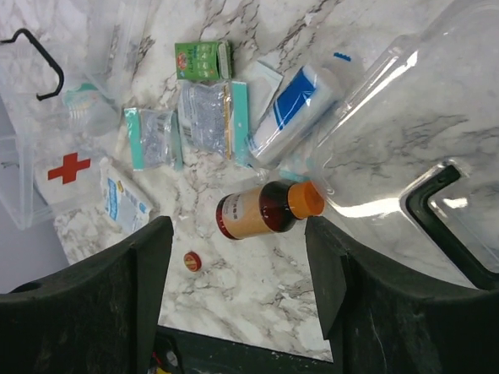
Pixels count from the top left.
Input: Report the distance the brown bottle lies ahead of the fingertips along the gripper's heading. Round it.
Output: 0.07 meters forward.
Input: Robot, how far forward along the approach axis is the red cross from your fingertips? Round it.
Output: That'd be 0.22 meters.
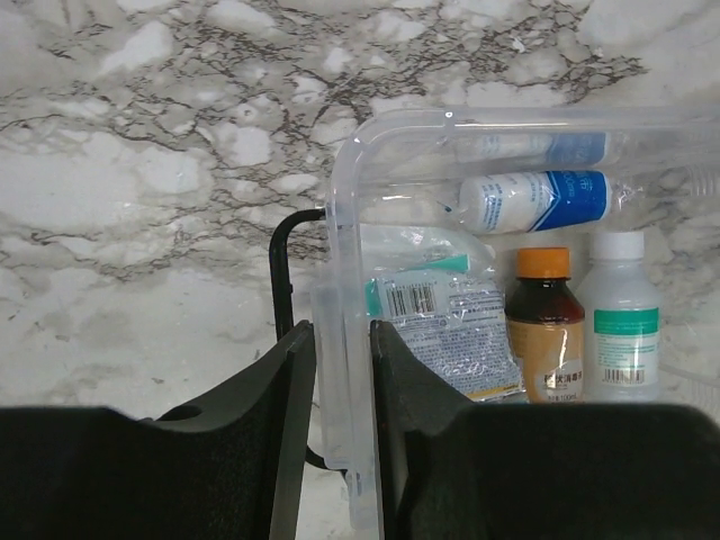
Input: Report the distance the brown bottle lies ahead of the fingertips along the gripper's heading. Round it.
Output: 0.06 meters forward.
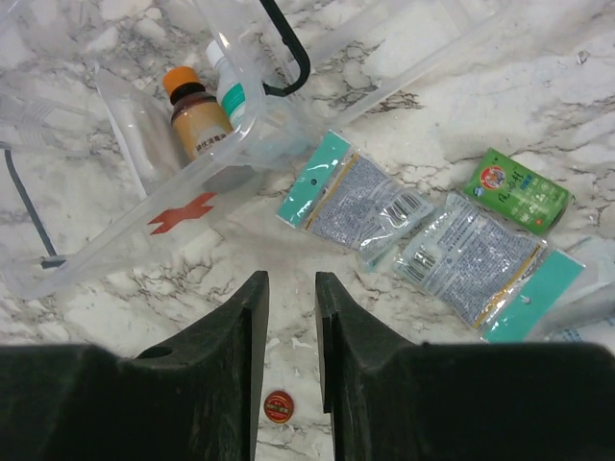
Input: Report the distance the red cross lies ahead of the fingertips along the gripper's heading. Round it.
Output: 0.11 meters forward.
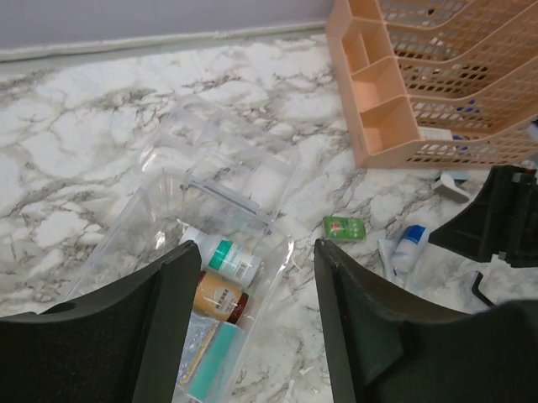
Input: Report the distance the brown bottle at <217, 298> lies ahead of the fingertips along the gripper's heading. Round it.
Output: 0.08 meters forward.
